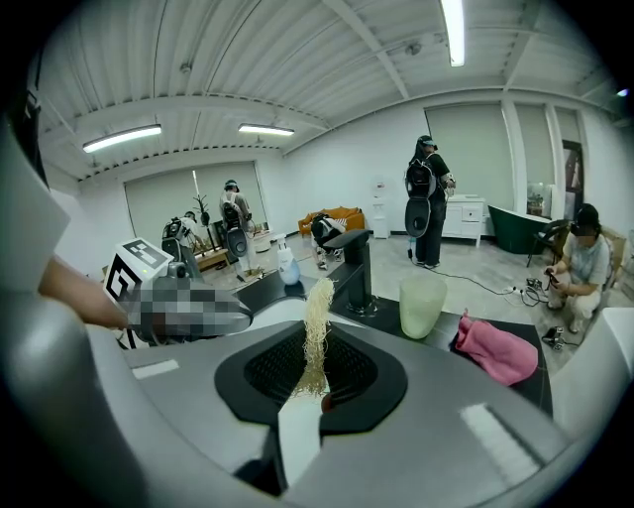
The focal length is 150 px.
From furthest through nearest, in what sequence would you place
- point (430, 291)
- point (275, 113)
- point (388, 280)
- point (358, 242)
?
point (275, 113)
point (388, 280)
point (358, 242)
point (430, 291)

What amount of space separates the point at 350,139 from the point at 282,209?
2.749 meters

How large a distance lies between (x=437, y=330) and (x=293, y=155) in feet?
16.613

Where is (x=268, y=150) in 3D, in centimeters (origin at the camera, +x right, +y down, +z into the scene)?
(-148.7, -300.4, 402.1)

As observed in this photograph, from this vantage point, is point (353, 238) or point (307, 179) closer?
point (353, 238)

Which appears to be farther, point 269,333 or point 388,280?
point 388,280

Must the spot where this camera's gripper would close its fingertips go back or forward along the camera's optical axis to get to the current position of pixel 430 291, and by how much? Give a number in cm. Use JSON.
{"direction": "forward", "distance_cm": 9.3}

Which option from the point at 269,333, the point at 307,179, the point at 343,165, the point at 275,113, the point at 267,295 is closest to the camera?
the point at 269,333

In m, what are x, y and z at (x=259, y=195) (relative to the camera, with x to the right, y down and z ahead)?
(-1.695, -1.516, 4.072)

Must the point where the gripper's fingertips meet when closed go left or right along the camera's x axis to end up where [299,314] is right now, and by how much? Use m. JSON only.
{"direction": "left", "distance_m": 0.042}

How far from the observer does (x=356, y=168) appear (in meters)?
3.156

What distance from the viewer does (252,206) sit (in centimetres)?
395.3

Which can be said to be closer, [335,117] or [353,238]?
[353,238]

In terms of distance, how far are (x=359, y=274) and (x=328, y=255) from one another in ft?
7.918

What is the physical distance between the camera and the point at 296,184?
14.743 feet

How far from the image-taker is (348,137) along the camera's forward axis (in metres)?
3.003

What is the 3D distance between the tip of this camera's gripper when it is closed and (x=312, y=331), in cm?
1.5

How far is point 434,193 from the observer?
133.2 centimetres

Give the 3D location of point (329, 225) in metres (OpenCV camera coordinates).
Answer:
(0.171, -0.320, 2.118)

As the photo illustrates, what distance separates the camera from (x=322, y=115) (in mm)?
2690

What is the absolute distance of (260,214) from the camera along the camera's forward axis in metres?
4.152

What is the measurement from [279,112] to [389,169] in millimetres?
2403

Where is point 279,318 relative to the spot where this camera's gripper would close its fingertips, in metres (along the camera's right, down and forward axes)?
(-0.096, 0.141, 0.275)

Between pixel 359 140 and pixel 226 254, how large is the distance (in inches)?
151.50

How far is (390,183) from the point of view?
277.0 cm

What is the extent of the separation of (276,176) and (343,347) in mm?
4950

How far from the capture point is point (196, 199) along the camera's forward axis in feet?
9.558
